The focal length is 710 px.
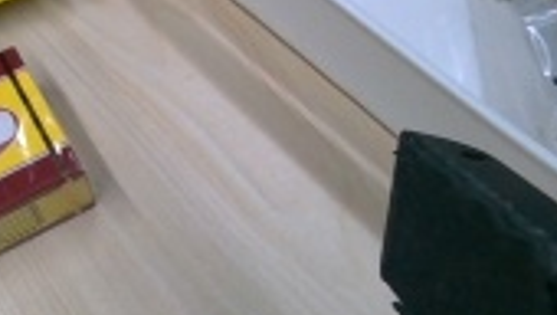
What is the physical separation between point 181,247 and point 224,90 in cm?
6.2

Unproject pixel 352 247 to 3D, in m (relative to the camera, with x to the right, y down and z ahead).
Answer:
(0.021, 0.027, 0.225)

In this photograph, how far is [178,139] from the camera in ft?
0.796

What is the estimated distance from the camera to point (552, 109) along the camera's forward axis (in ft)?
0.712

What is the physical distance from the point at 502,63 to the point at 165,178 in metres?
0.112

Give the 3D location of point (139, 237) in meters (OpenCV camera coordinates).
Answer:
(-0.044, 0.026, 0.223)

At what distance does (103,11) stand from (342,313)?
0.145 m

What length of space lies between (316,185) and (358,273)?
0.031 meters

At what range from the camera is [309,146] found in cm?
24.3

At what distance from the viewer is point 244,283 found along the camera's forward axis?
0.714 feet

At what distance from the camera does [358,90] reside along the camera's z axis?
239 mm

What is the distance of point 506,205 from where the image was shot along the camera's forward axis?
8.5cm

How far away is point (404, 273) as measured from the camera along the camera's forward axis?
0.337 feet

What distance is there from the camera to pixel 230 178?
0.236 metres

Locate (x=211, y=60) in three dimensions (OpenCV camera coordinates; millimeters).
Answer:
(-25, -35, 261)

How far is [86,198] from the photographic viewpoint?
22.2 cm

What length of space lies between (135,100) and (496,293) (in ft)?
0.609

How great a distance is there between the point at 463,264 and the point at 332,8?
13.4cm
